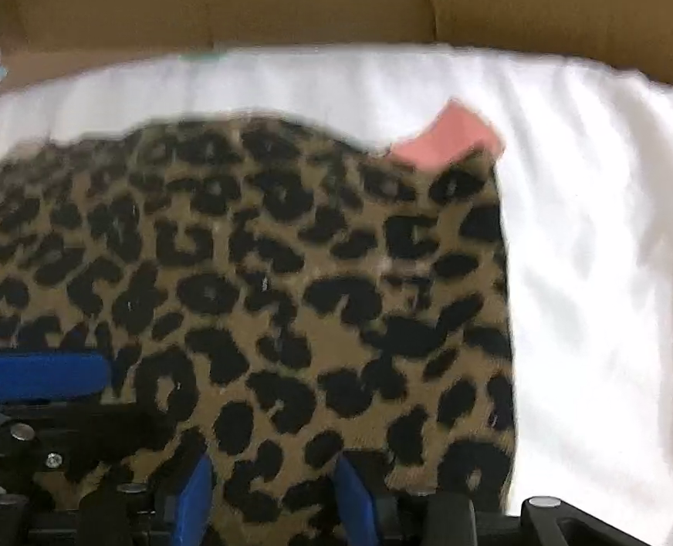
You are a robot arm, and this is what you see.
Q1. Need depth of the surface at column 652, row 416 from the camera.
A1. 17.8 cm

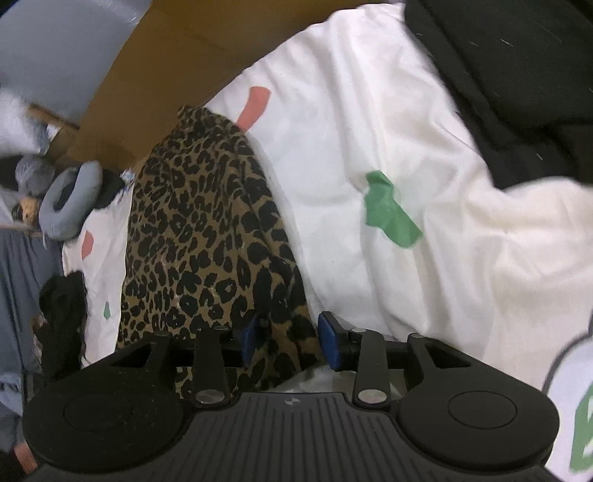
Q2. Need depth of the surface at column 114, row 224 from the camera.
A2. 51.3 cm

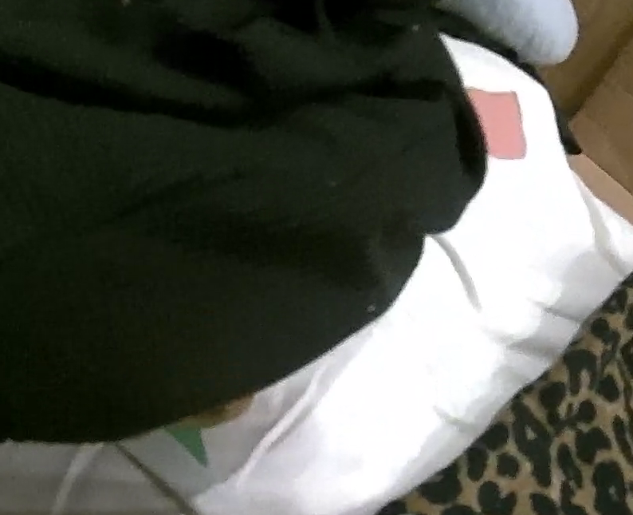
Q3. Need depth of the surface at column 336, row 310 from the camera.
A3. 14.9 cm

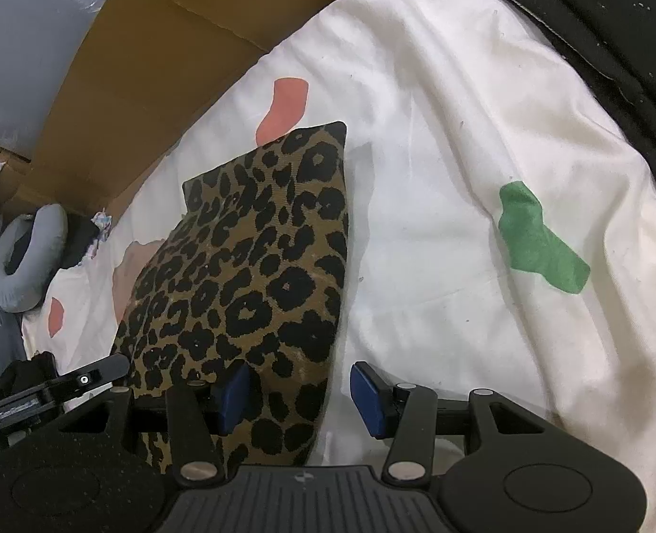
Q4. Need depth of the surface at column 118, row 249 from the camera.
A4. 42.4 cm

